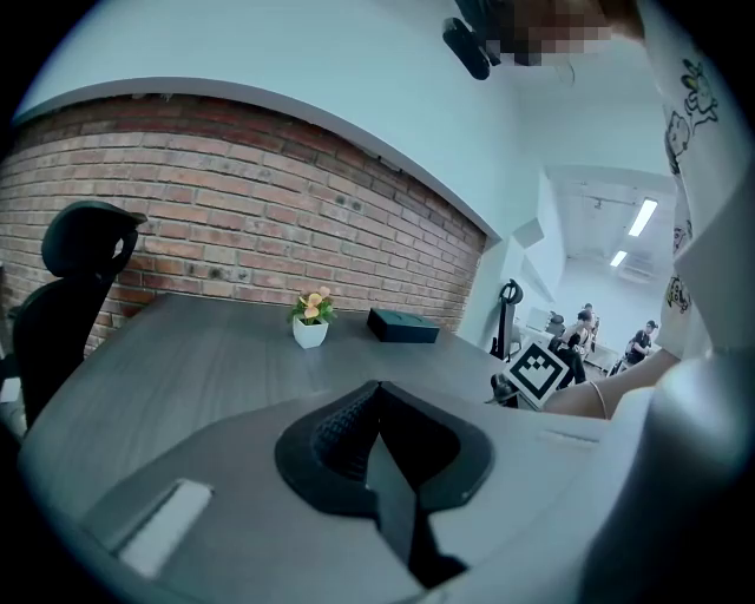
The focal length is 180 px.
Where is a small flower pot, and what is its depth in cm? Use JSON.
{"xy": [310, 336], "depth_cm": 41.0}
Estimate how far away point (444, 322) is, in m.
1.228
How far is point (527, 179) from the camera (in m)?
0.927
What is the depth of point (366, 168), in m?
0.627
